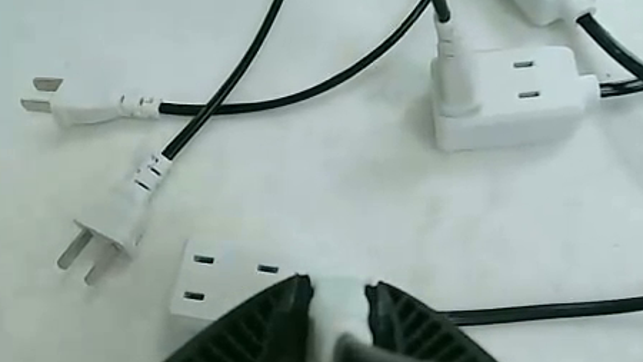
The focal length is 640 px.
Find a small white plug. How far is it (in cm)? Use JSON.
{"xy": [75, 102], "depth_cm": 25.4}
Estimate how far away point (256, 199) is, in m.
0.24
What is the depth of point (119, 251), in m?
0.24
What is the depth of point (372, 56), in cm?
25.3
